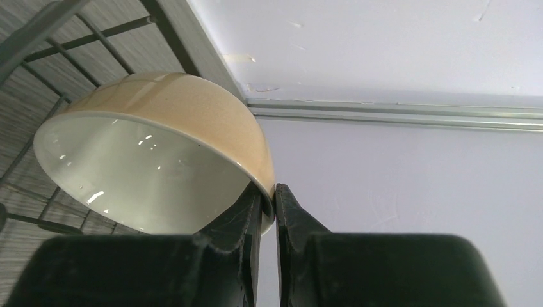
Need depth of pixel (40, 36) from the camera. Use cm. 10.9 centimeters
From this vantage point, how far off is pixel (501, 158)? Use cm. 46.0 centimeters
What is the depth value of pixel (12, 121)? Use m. 0.170 meters
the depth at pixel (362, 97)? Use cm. 50.2 centimeters
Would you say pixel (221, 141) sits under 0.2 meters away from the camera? yes
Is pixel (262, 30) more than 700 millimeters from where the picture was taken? no
